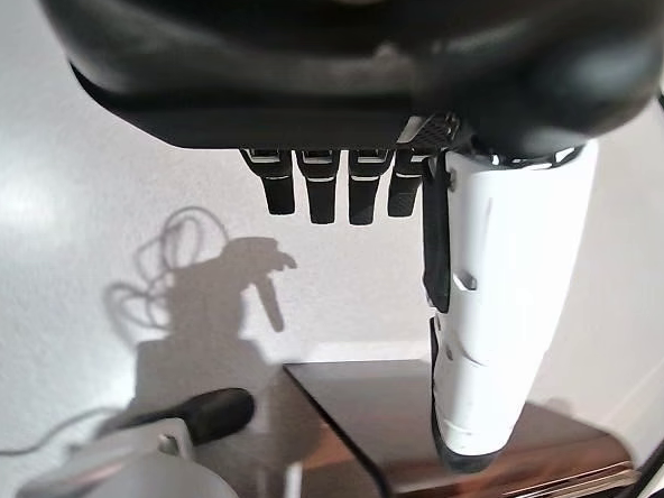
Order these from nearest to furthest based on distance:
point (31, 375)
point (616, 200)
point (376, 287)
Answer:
point (31, 375) → point (376, 287) → point (616, 200)

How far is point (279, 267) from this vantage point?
0.621 meters

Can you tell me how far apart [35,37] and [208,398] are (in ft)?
2.026

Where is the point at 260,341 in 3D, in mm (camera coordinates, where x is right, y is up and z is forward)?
(-113, -147, 585)

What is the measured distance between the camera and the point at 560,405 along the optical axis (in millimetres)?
742

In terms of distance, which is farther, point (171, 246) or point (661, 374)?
point (661, 374)

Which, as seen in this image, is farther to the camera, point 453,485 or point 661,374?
point 661,374

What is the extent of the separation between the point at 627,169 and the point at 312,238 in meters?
0.950

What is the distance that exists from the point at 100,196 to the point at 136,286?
147mm

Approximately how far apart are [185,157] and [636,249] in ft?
3.604

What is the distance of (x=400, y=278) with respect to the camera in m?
0.688

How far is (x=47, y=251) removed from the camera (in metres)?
0.523

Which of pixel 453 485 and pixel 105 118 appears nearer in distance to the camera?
pixel 453 485

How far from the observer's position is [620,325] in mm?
846

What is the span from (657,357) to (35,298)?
1.270 metres

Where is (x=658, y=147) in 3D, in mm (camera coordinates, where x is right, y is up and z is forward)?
(996, 309, 1063)

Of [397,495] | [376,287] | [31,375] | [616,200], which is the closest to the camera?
[397,495]

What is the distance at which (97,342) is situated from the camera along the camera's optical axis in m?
0.516

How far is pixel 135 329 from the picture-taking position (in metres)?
0.534

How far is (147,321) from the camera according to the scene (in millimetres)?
541

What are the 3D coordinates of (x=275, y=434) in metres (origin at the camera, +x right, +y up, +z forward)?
(-0.086, -0.283, 0.561)

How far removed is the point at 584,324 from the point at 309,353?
0.649m

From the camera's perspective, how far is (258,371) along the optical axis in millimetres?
574
